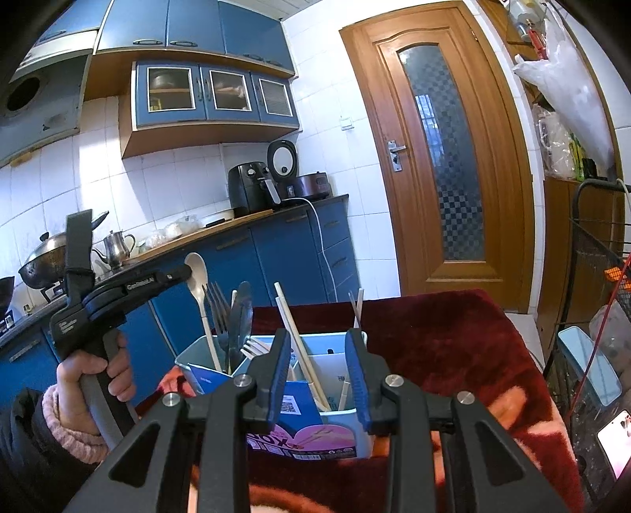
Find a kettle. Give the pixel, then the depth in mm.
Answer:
(116,243), 780 mm

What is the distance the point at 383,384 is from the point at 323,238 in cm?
125.6

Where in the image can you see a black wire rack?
[592,257]

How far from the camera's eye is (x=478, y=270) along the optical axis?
1143 millimetres

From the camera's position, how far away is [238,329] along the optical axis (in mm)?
227

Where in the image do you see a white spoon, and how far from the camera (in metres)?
(196, 272), 0.246 metres

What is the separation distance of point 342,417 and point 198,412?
4.95 inches

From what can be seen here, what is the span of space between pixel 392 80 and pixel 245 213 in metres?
1.110

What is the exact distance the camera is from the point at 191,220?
1.037 metres

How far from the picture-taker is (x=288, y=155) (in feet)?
4.795

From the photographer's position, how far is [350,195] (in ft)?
4.787

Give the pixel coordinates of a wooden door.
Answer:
(441, 157)

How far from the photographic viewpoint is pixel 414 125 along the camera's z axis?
1.040 meters

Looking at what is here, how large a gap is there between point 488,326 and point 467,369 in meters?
0.097

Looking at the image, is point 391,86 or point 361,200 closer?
point 391,86

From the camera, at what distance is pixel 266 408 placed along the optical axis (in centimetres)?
7.2

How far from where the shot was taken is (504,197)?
0.921 m

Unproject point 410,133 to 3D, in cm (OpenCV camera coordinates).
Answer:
(50.8, -75.6, 106.9)

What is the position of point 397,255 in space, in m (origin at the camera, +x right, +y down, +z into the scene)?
(0.490, -0.109, 1.404)

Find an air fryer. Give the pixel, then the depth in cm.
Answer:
(248, 189), 112.1 cm

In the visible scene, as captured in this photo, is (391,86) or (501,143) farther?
(391,86)

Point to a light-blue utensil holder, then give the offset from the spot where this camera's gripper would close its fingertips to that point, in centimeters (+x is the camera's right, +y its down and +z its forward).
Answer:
[347, 425], offset (2.4, 8.3, 3.4)

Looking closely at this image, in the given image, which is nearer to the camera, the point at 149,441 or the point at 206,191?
the point at 149,441
